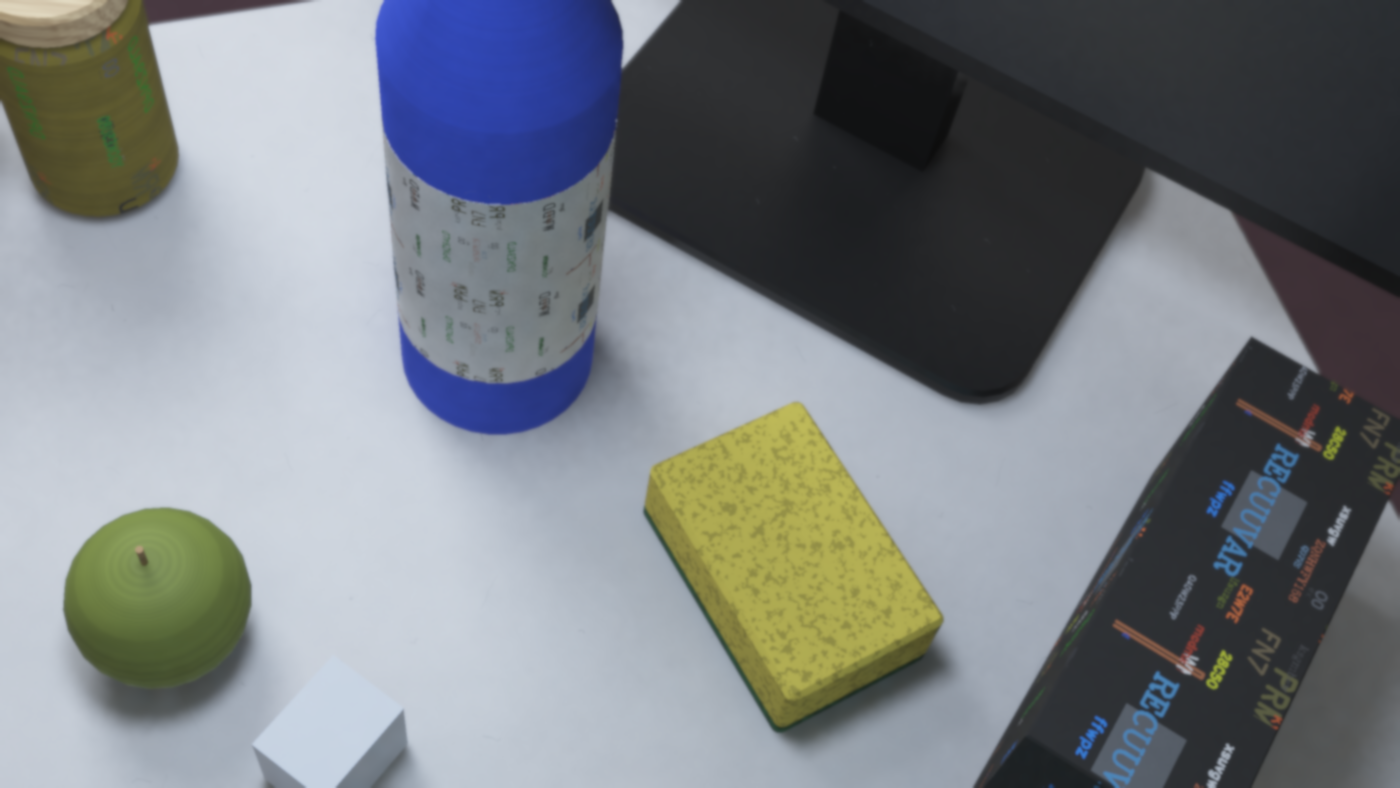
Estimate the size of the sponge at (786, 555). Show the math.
Actual size ≈ 10.6 cm
Edge pixels: (716, 436), (866, 688)
Size in the image = √((866 - 716)² + (688 - 436)²) = 293 px
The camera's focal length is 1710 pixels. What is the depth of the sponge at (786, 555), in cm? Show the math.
Depth = focal length × actual size / size in the image = 1710 × 10.6 / 293 = 61.9 cm
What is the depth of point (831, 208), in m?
0.73
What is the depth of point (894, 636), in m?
0.60
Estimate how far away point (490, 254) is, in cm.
56.1
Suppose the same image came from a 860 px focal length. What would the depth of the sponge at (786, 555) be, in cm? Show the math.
Depth = focal length × actual size / size in the image = 860 × 10.6 / 293 = 31.1 cm
